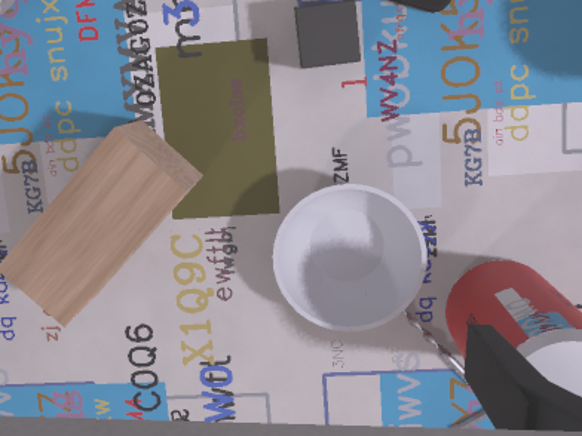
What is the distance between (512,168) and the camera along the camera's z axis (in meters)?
0.41

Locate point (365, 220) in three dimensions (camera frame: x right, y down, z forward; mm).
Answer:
(46, 1, 416)

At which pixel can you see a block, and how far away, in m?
(98,220), 0.367 m

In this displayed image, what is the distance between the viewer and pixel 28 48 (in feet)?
1.33

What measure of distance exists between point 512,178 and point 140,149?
22.2 cm

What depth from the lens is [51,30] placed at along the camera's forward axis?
0.40 metres

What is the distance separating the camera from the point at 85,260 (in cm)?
37.2

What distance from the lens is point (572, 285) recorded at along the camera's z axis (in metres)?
0.42

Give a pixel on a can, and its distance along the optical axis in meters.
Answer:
(545, 332), 0.308 meters

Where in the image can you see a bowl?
[349,257]

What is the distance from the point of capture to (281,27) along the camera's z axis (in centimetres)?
39.8

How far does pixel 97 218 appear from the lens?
36.7 cm

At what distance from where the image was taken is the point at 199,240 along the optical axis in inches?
16.82

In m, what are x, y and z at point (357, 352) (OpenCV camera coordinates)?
(0.042, 0.087, 0.439)
